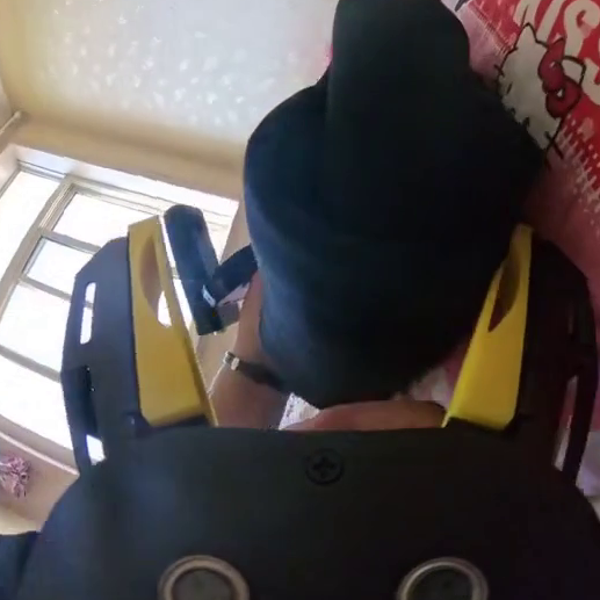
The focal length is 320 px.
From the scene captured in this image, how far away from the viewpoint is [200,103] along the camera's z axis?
183.8cm

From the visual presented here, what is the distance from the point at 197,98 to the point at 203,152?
47.1 cm

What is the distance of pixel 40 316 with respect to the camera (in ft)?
5.406

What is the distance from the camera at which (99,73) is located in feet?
4.832

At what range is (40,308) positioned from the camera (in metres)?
1.662

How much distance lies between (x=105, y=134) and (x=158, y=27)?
89.5 centimetres

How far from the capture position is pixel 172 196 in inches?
80.21

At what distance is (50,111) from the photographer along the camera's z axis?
161.3 cm

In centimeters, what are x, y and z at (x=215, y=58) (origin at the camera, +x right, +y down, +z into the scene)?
(-55.5, -141.9, 156.5)

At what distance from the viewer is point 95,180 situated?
207.0 cm

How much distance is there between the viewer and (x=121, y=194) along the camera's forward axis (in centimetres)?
205.5

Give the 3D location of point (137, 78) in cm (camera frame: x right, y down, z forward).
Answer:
(-106.8, -130.9, 157.2)

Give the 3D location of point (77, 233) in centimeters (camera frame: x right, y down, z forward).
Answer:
(-152.3, -36.2, 190.3)

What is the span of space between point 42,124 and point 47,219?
69.6 centimetres

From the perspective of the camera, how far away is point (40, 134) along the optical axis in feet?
5.719
